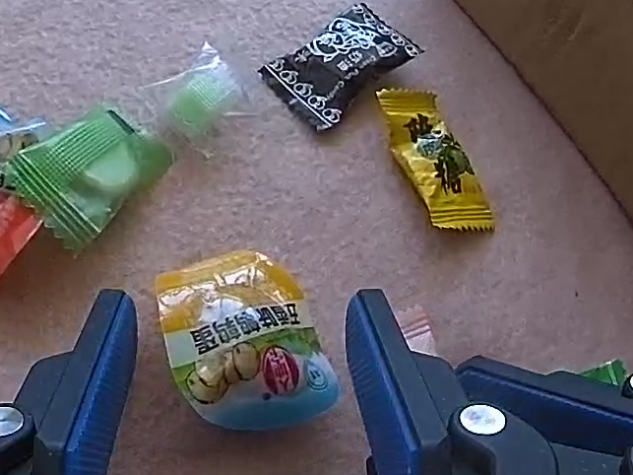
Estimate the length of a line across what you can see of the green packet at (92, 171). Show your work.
True size ≈ 2.2 cm
Endpoints: (57, 133), (123, 204)
Size in pixels = √((123 − 57)² + (204 − 133)²) = 97 px
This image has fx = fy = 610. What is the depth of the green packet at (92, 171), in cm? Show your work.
Distance = focal length × true size ÷ size in pixels = 610 × 2.2 ÷ 97 = 13.8 cm
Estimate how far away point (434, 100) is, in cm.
18.6
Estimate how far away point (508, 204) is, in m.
0.18
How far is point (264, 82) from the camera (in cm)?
18.2
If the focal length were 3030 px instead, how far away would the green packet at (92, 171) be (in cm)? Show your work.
Distance = focal length × true size ÷ size in pixels = 3030 × 2.2 ÷ 97 = 68.7 cm
